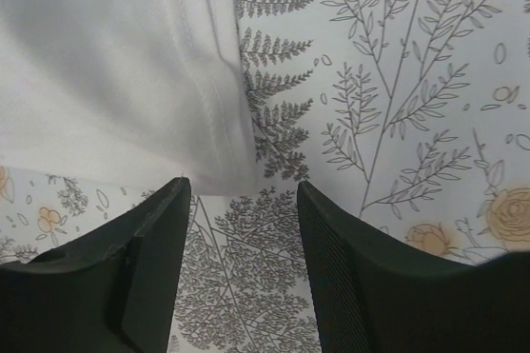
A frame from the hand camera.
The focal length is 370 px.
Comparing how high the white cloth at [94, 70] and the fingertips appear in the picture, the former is higher.
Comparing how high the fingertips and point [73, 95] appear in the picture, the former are lower.
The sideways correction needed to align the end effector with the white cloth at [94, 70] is 2.7 in left.
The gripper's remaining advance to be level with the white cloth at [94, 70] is 2.2 in.
